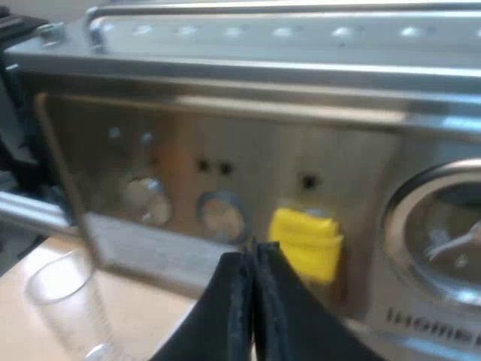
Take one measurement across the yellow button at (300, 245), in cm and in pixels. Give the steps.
Physical span ≈ 2.1 cm
Edge pixels: (268, 237), (340, 255)
Span in pixels = √((340 − 268)² + (255 − 237)²) = 74 px
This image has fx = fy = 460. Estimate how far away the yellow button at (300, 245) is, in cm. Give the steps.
Distance from the camera = focal length × physical span / span in pixels = 460 × 2.1 / 74 = 13.1 cm
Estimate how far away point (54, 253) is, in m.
0.583
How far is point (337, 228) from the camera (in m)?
0.128
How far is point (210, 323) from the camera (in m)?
0.081
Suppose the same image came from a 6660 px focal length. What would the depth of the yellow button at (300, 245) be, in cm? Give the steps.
Distance from the camera = focal length × physical span / span in pixels = 6660 × 2.1 / 74 = 189.0 cm
